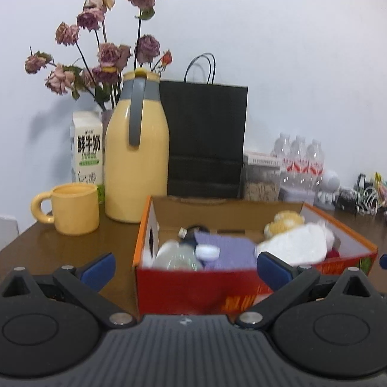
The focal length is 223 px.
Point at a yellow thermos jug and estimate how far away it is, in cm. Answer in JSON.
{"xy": [137, 155], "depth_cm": 40.7}
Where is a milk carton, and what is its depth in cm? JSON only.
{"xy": [87, 152], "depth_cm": 48.6}
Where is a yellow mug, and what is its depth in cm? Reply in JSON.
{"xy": [75, 208], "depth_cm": 35.6}
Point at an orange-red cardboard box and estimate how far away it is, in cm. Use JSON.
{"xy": [188, 286], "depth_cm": 19.3}
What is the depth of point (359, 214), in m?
0.622
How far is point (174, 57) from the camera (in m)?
0.577
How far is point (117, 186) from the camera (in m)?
0.426
